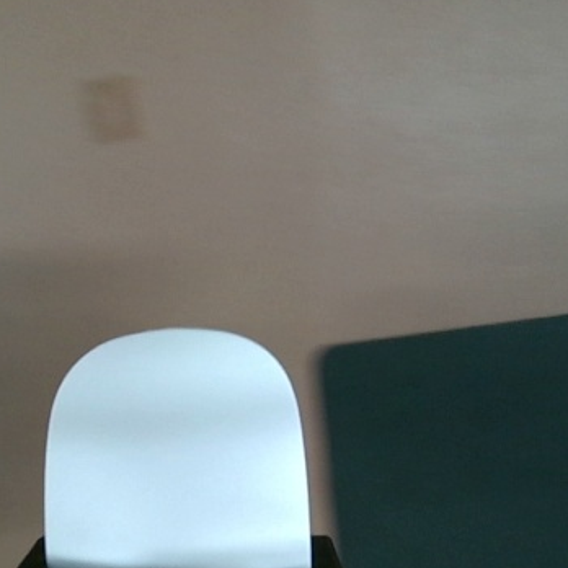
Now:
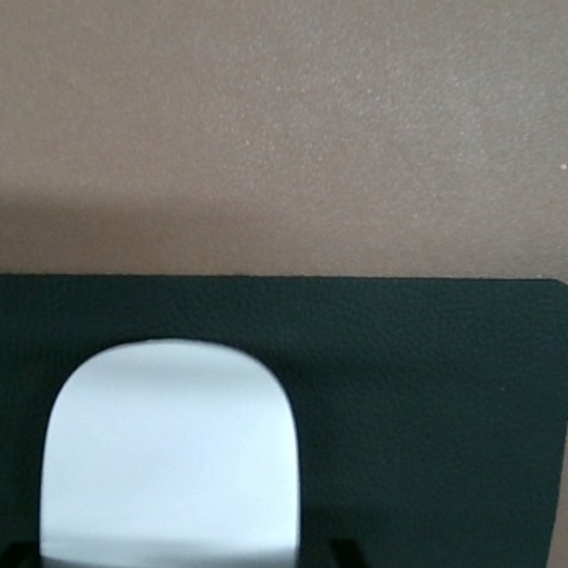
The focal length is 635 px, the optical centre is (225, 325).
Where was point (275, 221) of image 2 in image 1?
[563, 281]
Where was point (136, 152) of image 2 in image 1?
[502, 261]
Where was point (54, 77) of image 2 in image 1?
[467, 236]
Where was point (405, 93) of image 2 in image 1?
out of view
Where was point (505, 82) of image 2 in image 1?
out of view
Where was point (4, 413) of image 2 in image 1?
[445, 383]
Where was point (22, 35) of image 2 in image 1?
[454, 221]
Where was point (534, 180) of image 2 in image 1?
out of view
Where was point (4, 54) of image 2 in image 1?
[446, 230]
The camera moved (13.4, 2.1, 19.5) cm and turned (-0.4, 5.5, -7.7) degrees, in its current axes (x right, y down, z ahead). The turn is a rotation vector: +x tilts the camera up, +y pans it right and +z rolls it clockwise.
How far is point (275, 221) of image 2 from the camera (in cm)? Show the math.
In image 1: (563, 281)
Lens distortion: small
Corrected for the turn = (563, 281) rotated by (0.4, -5.5, 7.7) degrees = (492, 318)
Shift in x = 492 - 275 = 217 px
Pixels from centre = 492 - 225 = 267 px
Depth = (focal length × move right - pixels from centre × move ahead) / shift = (635 × 13.4 - 267 × 19.5) / 217 = (8509 - 5206.5) / 217 = 3302.5 / 217 = 15.2 cm
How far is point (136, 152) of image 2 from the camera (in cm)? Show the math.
In image 1: (502, 261)
Lens distortion: small
Corrected for the turn = (502, 261) rotated by (0.4, -5.5, 7.7) degrees = (438, 291)
Shift in x = 438 - 136 = 302 px
Pixels from centre = 438 - 225 = 213 px
Depth = (focal length × move right - pixels from centre × move ahead) / shift = (635 × 13.4 - 213 × 19.5) / 302 = (8509 - 4153.5) / 302 = 4355.5 / 302 = 14.4 cm
